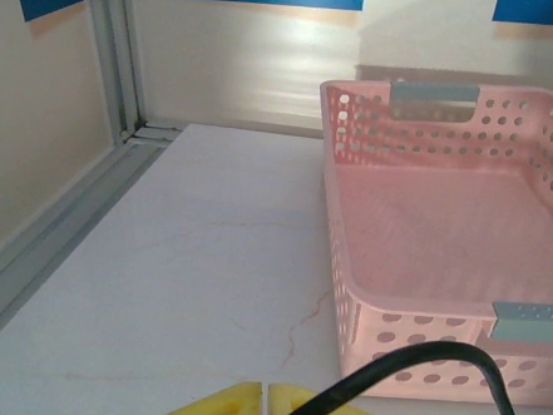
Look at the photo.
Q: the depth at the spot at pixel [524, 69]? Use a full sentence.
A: From the lens, the spot at pixel [524, 69] is about 19.6 inches away.
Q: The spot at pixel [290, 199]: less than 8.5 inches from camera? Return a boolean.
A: False
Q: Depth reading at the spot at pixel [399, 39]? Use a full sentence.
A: The camera's distance to the spot at pixel [399, 39] comes out to 20.1 inches.
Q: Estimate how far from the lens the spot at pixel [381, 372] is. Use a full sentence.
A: From the viewpoint of this photo, the spot at pixel [381, 372] is 2.7 inches away.
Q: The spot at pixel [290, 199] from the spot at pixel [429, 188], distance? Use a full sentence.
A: The distance separating the spot at pixel [290, 199] and the spot at pixel [429, 188] is roughly 5.1 inches.
